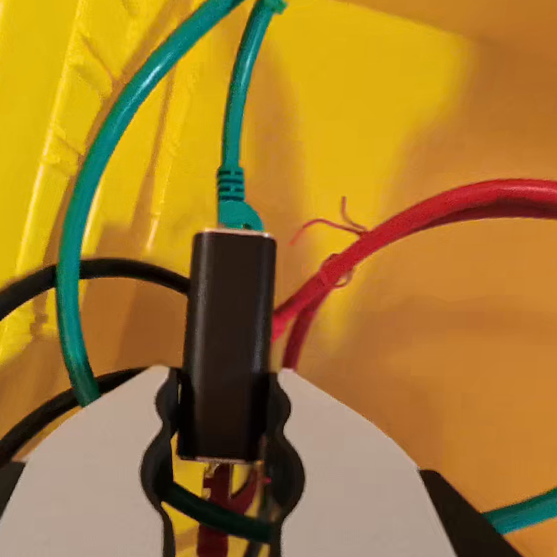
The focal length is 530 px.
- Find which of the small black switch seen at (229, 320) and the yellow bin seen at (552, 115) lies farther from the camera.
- the yellow bin
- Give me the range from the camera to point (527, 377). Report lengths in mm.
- 203 mm
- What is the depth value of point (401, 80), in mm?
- 213 mm
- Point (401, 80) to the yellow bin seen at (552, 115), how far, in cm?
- 5.2 cm
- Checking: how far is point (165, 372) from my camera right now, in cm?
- 11.9 cm
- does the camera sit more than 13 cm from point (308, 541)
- no
